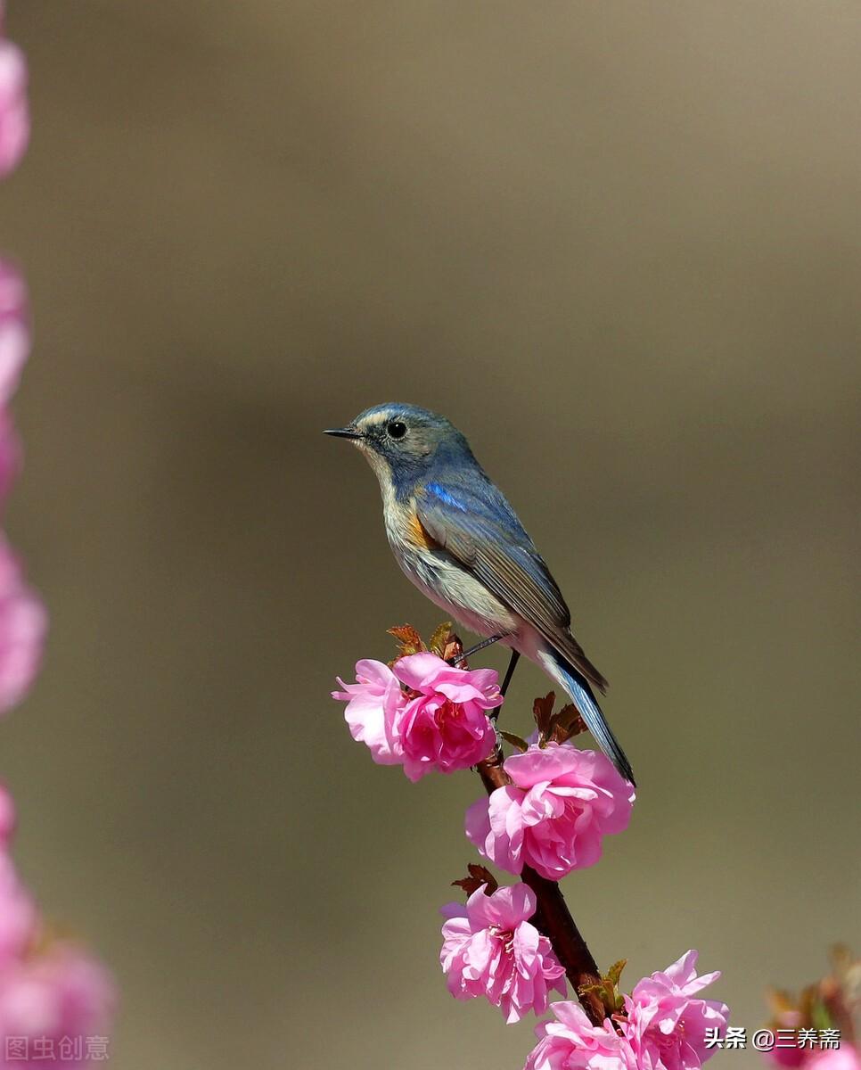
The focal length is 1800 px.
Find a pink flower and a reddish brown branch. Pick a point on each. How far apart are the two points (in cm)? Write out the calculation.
Pink flower: at (552, 811), depth ≈ 46.6 cm
Reddish brown branch: at (553, 910), depth ≈ 47.1 cm
Offset in the image plane ≈ 2.7 cm
Depth offset = 47.1 - 46.6 = 0.5 cm
Distance = √(offset in the image plane² + depth offset²) = √(2.7² + 0.5²) = 2.7 cm
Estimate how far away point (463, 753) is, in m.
0.481
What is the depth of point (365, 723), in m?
0.486
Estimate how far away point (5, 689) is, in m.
0.345
